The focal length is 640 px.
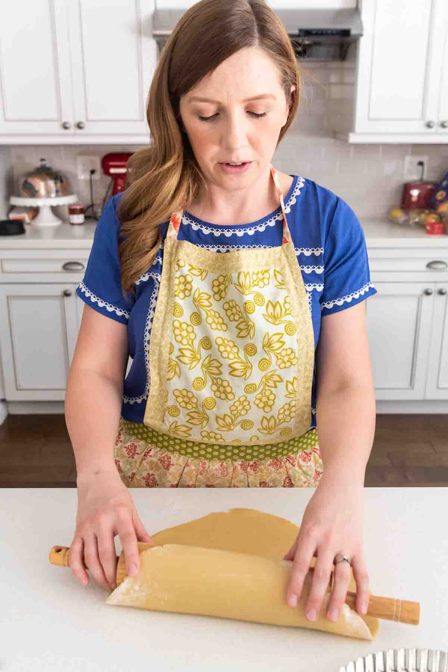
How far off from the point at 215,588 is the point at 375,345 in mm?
2361

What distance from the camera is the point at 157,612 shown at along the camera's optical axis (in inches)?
29.7

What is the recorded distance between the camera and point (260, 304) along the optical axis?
1072mm

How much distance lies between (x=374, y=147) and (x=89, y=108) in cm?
140

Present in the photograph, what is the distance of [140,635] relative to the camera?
721 millimetres

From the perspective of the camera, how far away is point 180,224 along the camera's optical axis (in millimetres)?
1112

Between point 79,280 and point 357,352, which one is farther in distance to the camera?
point 79,280

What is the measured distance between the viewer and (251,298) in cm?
107

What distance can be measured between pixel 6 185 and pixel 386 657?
119 inches

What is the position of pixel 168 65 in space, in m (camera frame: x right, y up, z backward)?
(-0.08, 0.40, -0.95)

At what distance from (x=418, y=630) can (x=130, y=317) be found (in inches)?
25.2

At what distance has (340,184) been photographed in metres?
3.27

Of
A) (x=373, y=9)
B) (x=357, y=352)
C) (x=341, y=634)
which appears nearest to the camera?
(x=341, y=634)

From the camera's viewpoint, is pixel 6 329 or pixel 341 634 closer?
pixel 341 634

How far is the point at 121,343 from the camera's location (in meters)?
1.11

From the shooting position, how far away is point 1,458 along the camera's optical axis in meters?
2.76

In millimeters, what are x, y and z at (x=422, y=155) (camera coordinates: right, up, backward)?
(996, 907, -3223)

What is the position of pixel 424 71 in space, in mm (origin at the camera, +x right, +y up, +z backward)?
(863, 1139, -2764)

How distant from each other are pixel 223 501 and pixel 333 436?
0.19m

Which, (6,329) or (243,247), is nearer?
(243,247)

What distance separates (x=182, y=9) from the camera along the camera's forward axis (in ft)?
8.81

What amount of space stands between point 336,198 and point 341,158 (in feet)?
7.32

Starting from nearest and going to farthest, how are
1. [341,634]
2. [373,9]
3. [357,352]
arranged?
[341,634] < [357,352] < [373,9]
